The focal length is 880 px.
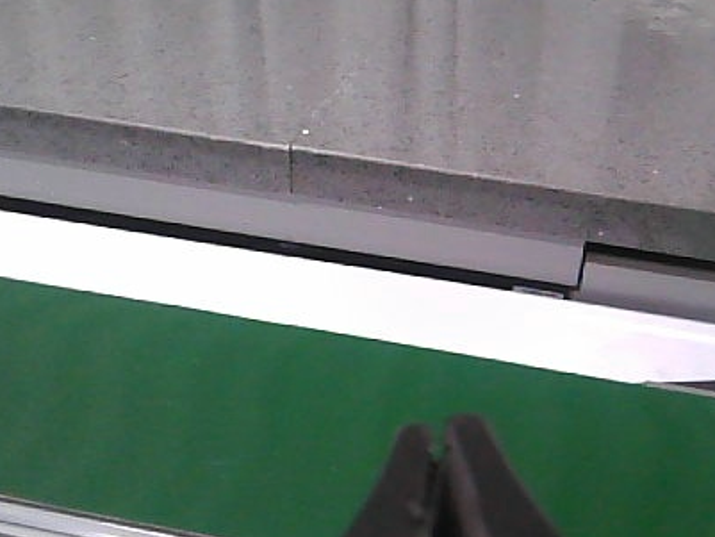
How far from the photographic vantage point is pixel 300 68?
0.769 metres

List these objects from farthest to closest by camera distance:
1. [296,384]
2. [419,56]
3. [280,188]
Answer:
1. [419,56]
2. [280,188]
3. [296,384]

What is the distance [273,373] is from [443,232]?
0.231 meters

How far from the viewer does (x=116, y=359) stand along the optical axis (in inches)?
18.61

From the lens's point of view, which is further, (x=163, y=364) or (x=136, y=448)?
(x=163, y=364)

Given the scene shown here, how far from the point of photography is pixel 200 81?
0.730 metres

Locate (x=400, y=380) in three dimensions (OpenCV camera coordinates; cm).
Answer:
(2.3, 5.9, 46.3)

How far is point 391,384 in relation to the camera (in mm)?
460

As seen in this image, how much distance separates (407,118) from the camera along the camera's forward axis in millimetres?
688

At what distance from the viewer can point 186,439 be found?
426 millimetres

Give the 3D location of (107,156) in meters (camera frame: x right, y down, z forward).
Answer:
(-0.185, -0.084, 0.675)

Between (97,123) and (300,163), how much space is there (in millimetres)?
153

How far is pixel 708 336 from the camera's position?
2.036 feet

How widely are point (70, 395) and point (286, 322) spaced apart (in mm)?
194

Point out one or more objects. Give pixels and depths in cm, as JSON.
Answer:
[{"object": "dark green belt", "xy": [316, 413], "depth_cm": 44.2}]

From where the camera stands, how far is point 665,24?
3.071 ft

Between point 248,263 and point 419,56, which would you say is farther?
point 419,56

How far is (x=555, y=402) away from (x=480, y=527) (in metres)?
0.380
